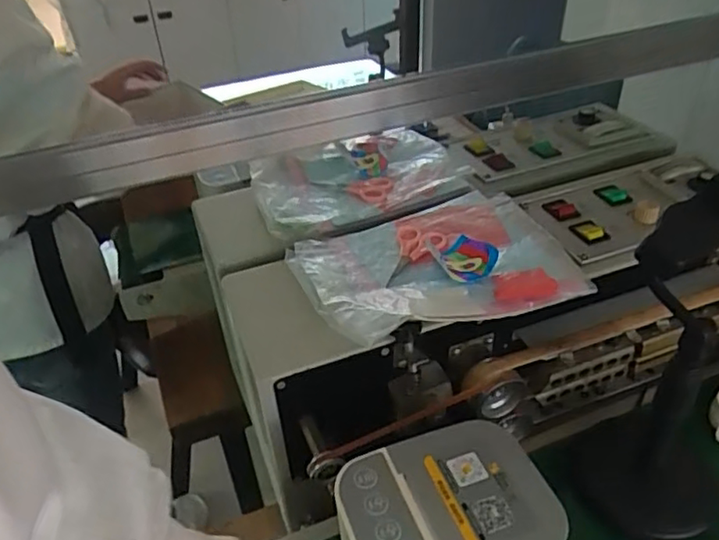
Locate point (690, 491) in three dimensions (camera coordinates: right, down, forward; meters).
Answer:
(0.264, 0.176, 0.497)

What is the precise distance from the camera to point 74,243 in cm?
84.1

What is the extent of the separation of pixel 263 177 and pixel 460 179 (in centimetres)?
21.2

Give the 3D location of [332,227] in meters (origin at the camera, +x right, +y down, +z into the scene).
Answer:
(-0.026, -0.042, 0.596)

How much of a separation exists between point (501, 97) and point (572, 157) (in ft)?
0.55

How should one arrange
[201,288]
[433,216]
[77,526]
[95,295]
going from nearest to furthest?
[77,526]
[433,216]
[201,288]
[95,295]

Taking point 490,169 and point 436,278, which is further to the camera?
point 490,169

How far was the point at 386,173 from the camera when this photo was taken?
2.179 ft

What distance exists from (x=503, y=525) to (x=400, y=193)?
34.1 centimetres

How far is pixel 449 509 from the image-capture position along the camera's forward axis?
40.6 cm

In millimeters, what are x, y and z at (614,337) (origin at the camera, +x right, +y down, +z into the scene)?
(218, 57, 529)

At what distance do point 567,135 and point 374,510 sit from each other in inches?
19.04

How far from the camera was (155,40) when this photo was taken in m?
2.58

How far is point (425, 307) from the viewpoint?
47.5 centimetres

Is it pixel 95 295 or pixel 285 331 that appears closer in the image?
pixel 285 331

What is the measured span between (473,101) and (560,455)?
0.33 meters

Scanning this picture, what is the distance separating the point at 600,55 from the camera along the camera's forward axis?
1.828 feet

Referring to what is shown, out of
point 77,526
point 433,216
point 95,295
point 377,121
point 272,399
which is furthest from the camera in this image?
point 95,295

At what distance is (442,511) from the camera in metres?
0.41

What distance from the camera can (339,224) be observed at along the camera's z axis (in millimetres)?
598

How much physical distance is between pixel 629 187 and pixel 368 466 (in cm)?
39.3

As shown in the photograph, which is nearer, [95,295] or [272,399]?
[272,399]

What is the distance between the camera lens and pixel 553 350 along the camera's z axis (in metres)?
0.50
